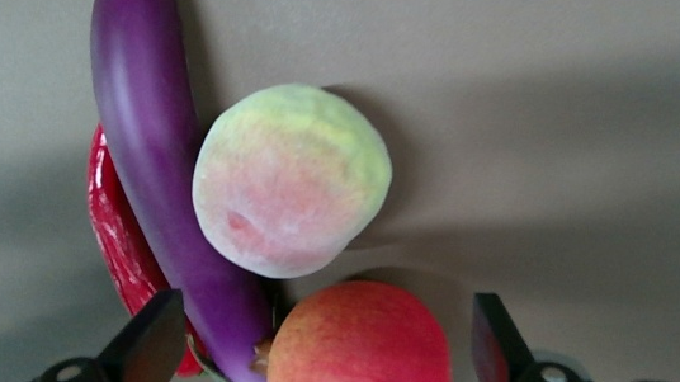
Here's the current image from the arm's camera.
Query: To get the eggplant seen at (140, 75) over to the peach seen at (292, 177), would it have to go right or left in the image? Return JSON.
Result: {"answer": "right"}
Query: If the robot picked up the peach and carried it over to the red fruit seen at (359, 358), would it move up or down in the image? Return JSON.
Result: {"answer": "down"}
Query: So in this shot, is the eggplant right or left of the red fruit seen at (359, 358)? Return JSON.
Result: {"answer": "left"}
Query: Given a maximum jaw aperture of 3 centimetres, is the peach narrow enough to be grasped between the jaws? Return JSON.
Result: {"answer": false}
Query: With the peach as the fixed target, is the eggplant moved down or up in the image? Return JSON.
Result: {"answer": "down"}
